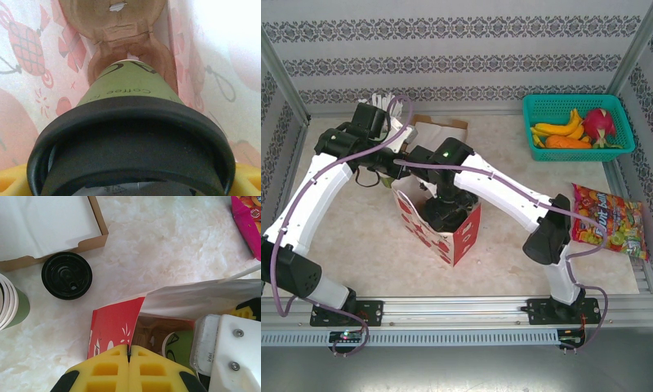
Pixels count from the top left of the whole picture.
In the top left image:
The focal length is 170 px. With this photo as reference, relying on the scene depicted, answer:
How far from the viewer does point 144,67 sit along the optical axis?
0.120 m

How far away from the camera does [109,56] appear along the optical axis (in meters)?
0.200

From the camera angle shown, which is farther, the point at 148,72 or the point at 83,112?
the point at 148,72

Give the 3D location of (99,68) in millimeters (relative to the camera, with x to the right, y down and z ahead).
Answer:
(-38, -35, 209)

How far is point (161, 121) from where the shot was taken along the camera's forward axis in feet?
0.200

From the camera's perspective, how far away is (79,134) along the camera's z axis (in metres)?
0.062

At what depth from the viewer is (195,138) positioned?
64 mm

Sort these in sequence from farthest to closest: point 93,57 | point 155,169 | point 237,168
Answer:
point 93,57 > point 237,168 > point 155,169

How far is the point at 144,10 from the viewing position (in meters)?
0.178

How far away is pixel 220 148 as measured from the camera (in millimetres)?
63

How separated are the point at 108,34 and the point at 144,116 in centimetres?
15.3

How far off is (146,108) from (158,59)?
0.483 ft

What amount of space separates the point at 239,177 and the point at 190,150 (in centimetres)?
2.9

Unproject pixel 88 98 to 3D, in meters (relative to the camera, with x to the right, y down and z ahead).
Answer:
(-0.020, 0.000, 0.080)

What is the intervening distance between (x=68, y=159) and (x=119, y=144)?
1.9cm

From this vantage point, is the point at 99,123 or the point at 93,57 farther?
the point at 93,57

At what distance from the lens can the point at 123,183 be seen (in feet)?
0.190

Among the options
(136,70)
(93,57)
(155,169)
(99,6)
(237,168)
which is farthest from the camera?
(93,57)

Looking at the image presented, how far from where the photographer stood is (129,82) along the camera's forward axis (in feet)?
0.276

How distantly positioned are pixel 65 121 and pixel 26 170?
3.1 centimetres

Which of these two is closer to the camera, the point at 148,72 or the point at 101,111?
the point at 101,111

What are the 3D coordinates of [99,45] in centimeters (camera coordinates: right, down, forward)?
(-3.5, -6.0, 19.6)
